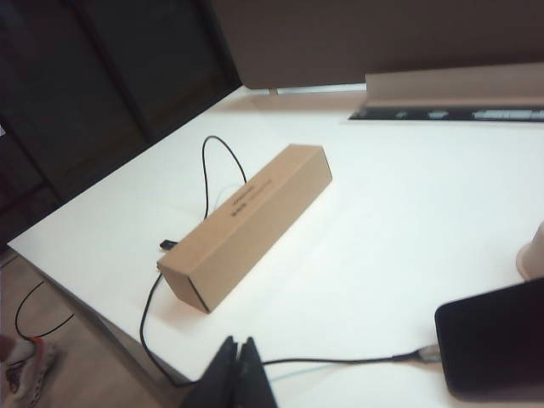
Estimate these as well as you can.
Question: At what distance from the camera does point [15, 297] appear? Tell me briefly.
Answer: The depth of point [15, 297] is 87.4 inches.

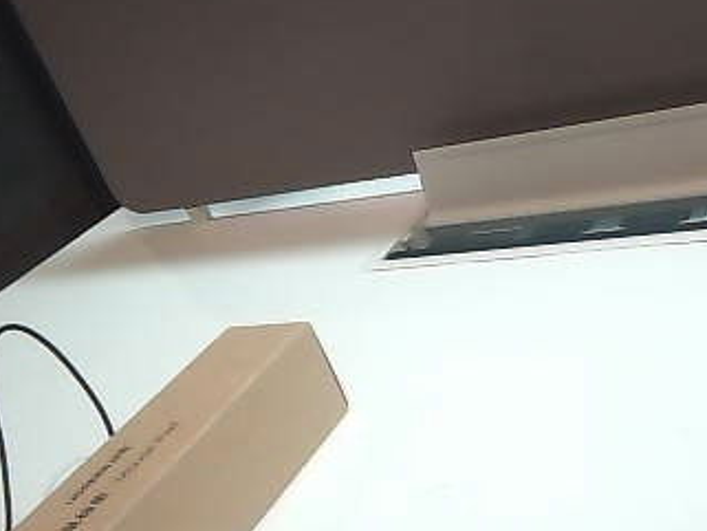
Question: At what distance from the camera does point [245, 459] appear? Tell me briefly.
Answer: The depth of point [245, 459] is 21.4 inches.

